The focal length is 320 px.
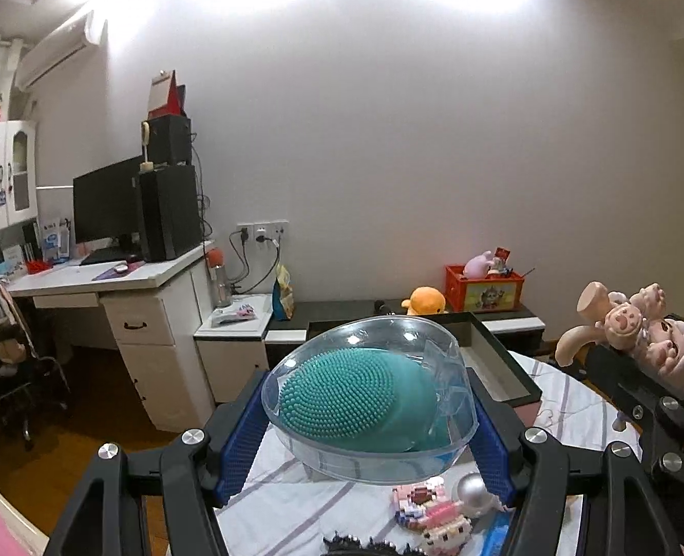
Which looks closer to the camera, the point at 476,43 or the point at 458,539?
the point at 458,539

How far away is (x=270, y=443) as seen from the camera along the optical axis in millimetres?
329

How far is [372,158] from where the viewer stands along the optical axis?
4.310ft

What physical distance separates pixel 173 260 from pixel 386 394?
1.221 meters

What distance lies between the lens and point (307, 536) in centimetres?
21.3

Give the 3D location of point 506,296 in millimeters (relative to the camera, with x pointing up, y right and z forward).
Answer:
(-79, 730, 1277)

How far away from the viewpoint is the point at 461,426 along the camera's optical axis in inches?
3.23

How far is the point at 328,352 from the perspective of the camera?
4.15 inches

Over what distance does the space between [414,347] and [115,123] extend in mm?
1894

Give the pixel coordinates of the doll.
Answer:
(637, 332)

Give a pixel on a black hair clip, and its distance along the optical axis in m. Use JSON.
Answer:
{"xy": [374, 553], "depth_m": 0.188}

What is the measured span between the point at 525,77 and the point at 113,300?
2.058 meters

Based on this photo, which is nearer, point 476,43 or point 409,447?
point 409,447

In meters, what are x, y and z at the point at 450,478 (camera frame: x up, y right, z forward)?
(-0.207, 0.109, 0.266)

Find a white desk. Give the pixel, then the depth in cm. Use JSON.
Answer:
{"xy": [112, 284], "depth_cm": 92.2}

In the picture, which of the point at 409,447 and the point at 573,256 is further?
the point at 573,256

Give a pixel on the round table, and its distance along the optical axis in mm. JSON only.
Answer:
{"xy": [276, 517], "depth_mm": 231}

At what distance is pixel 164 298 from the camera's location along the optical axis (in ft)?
3.191

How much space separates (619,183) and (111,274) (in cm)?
263.4

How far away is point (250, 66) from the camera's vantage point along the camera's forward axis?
3.839 ft

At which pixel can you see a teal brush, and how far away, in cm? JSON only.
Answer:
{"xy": [362, 403], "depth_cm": 8.7}

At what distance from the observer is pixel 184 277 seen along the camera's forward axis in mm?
1127
